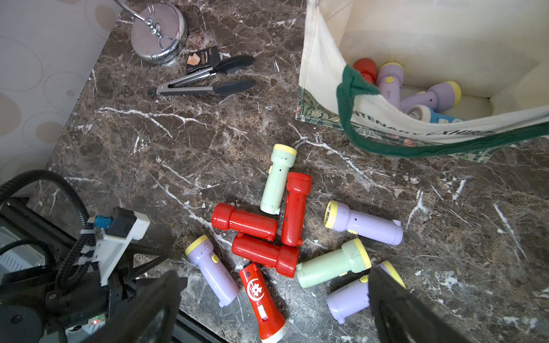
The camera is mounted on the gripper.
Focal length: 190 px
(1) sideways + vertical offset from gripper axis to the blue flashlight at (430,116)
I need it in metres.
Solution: 0.244 metres to the right and 0.024 metres up
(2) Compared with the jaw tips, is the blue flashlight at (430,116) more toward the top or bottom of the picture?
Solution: top
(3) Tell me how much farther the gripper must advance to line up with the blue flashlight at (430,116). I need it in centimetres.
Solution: 24.4 centimetres
